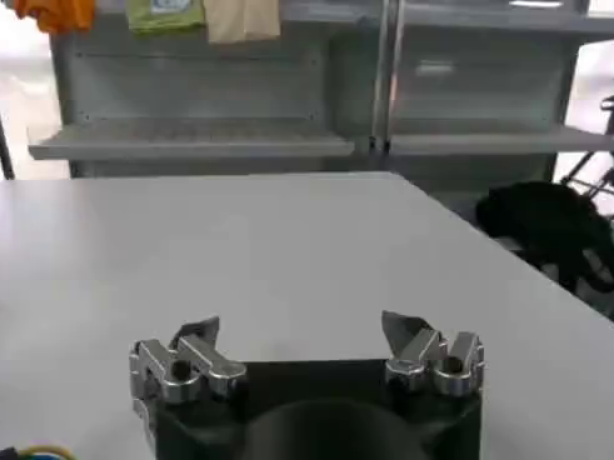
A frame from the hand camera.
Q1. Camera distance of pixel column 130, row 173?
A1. 1.49 meters

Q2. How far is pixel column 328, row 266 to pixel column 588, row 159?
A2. 1.94 meters

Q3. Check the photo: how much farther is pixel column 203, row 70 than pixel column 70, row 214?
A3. 0.94 meters

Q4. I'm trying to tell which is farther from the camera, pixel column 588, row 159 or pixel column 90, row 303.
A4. pixel column 588, row 159

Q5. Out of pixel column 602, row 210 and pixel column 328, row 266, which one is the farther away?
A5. pixel column 602, row 210

